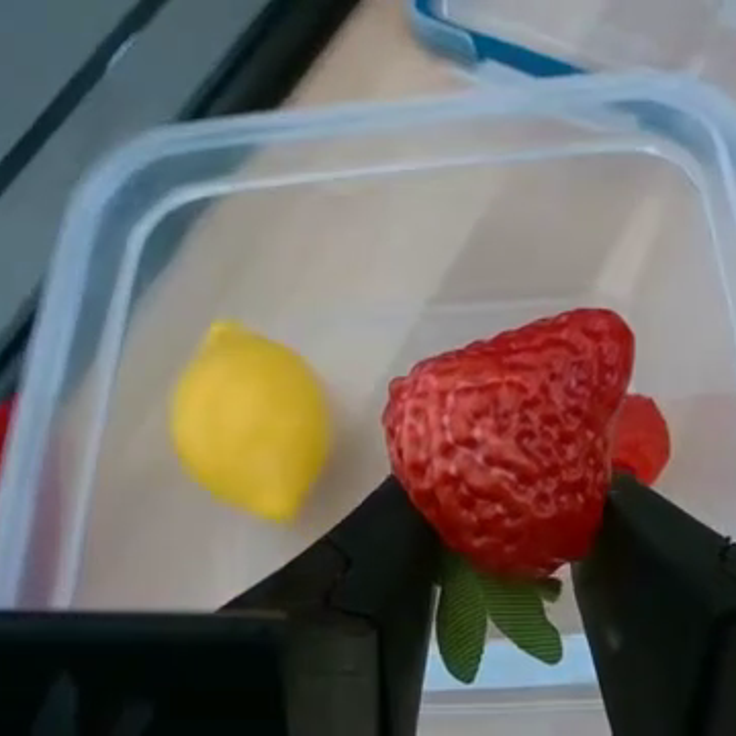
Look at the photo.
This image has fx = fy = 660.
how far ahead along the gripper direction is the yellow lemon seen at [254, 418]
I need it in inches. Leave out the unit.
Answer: 2.3
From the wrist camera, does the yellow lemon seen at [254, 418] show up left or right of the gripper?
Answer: left
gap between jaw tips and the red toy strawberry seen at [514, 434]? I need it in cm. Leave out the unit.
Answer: 3.8
